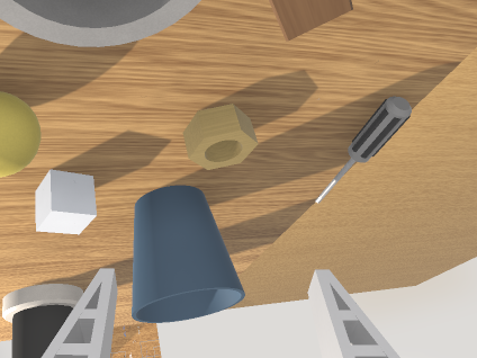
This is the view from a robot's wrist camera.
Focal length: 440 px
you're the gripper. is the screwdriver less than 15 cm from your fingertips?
no
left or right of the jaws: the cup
left
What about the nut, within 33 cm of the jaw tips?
yes
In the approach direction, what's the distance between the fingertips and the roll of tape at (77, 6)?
10.0 cm
